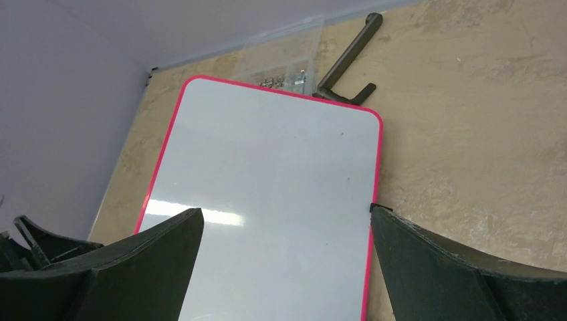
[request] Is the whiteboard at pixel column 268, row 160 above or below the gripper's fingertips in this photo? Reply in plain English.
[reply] In the photo, the whiteboard at pixel column 268, row 160 is above the gripper's fingertips.
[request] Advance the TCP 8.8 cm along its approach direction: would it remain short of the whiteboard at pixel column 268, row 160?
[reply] yep
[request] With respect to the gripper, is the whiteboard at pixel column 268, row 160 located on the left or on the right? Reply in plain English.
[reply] In the photo, the whiteboard at pixel column 268, row 160 is found to the left of the gripper.
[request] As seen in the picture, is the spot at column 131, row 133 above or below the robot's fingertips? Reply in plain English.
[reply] The spot at column 131, row 133 appears above the robot's fingertips in the picture.
